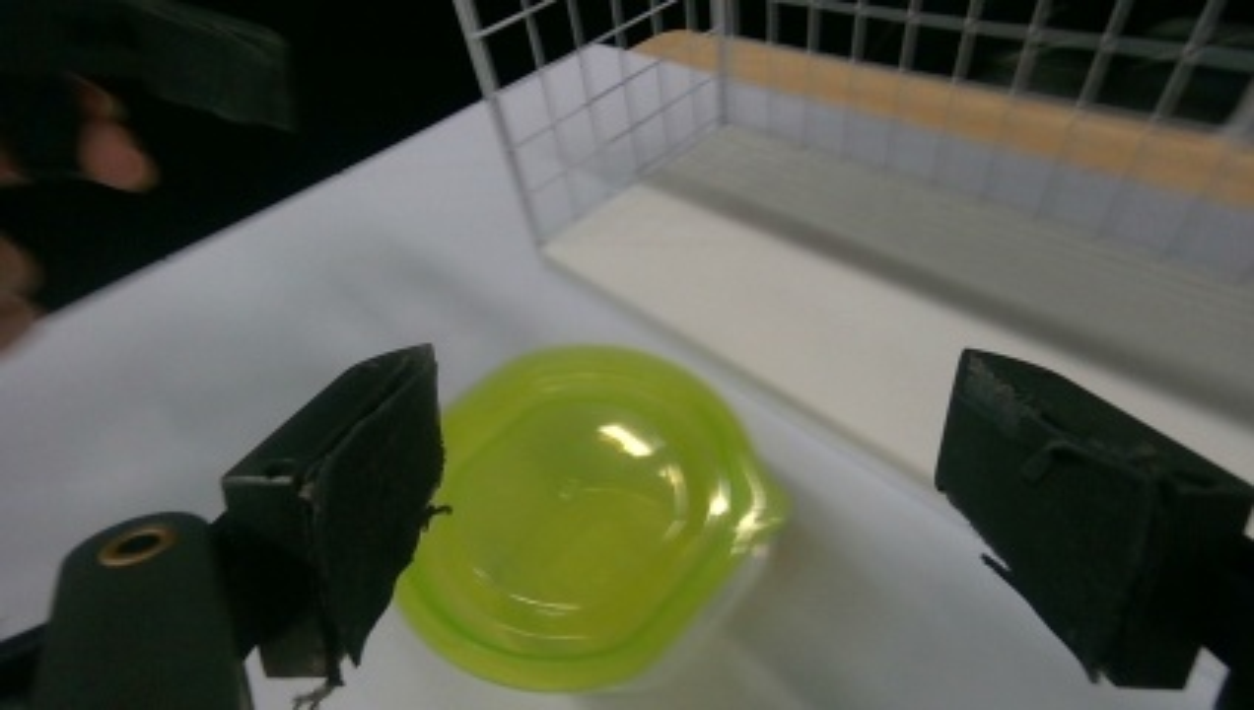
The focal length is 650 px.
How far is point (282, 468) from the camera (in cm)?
6.0
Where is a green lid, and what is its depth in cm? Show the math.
Position in the image: (616, 501)
Edges: (436, 650), (700, 386)
Apparent size = sqrt((700 - 436)**2 + (650 - 386)**2) = 373 px
Actual size ~ 10.0 cm
Depth = focal length * actual size / apparent size = 650 * 10.0 / 373 = 17.4 cm
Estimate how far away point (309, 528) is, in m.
0.061
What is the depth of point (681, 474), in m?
0.181
